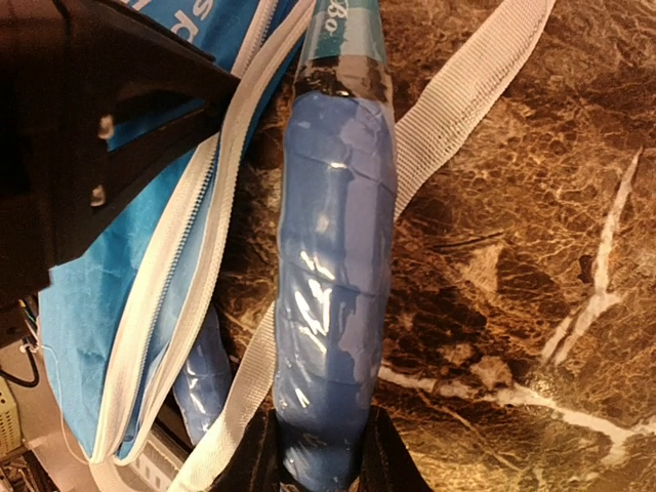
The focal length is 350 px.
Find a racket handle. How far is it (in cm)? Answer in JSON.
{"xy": [336, 246], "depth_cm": 7.7}
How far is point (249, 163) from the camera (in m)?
0.129
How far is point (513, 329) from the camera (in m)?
0.096
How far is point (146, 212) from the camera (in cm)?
13.1
